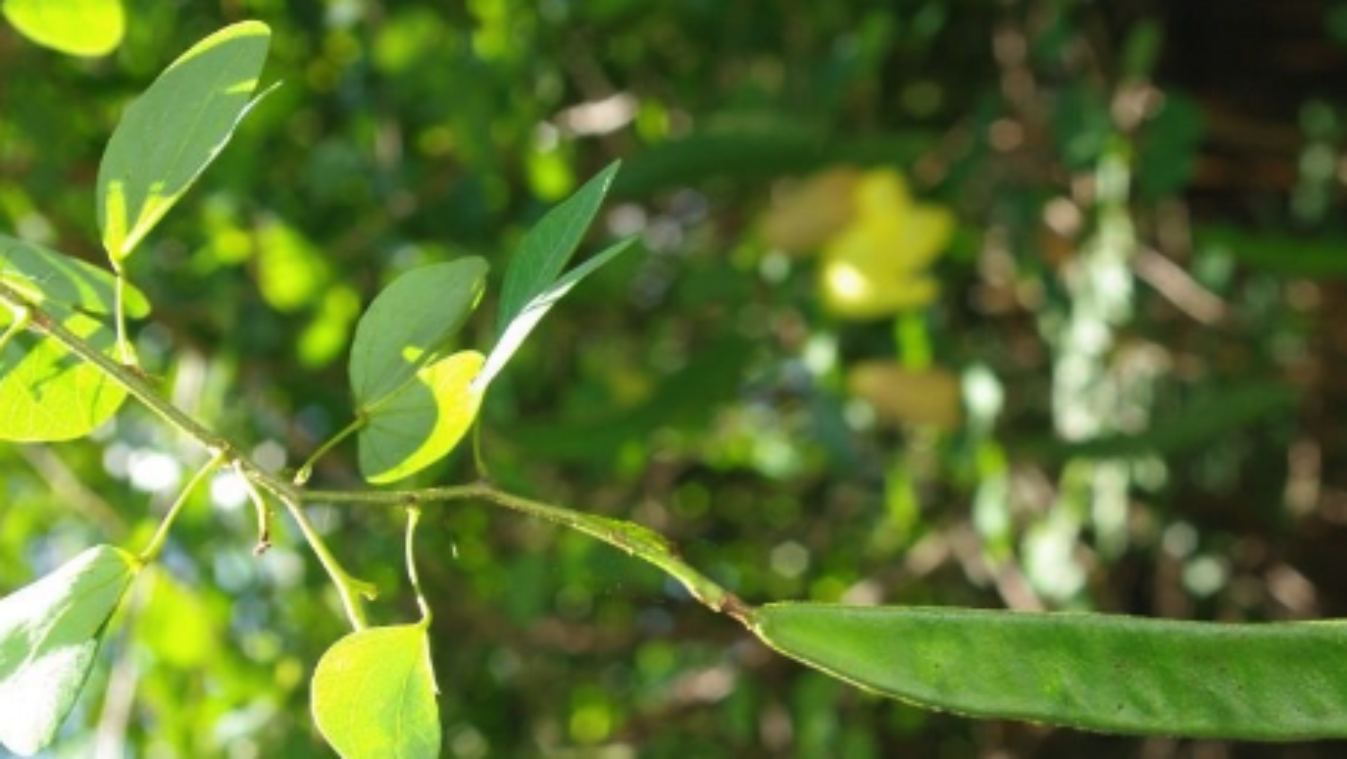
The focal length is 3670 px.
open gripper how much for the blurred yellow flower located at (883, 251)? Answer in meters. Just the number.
0.034

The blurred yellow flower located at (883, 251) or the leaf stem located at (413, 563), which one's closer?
leaf stem

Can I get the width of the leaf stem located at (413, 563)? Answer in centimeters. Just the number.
0.1

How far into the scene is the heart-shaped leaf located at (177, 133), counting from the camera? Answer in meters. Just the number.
0.422

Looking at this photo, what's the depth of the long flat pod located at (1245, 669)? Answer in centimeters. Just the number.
41.2

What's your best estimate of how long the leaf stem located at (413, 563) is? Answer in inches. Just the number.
0.5

